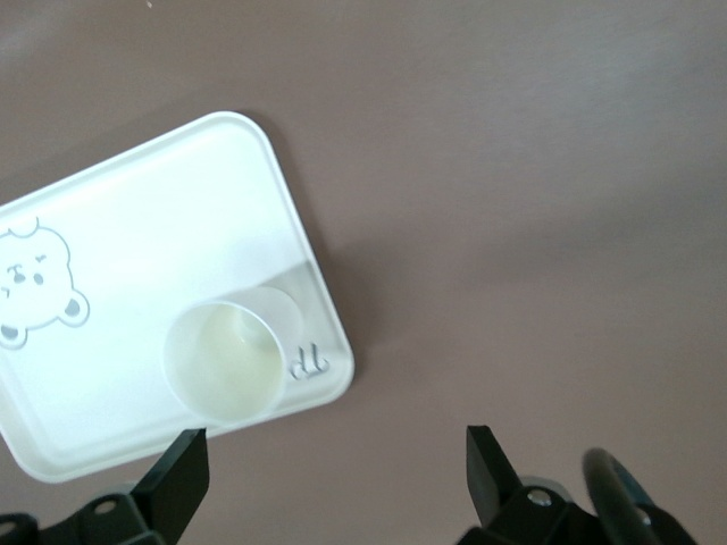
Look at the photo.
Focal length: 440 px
[request] Quick one: in the hand's frame, is the tray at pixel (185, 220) up or down from the tool line, and how far, in m?
[reply] up 0.080
[request] What's the approach distance from the fingertips to the cup, in m? Digits only.
[reply] 0.166
[request] My fingers vs the tray: how far apart, left to right, in m?
[reply] left 0.118
[request] How far in front of the tool tip does the tray sit along the approach axis, ignoring sideways offset, in m? Digits only.
[reply] 0.165
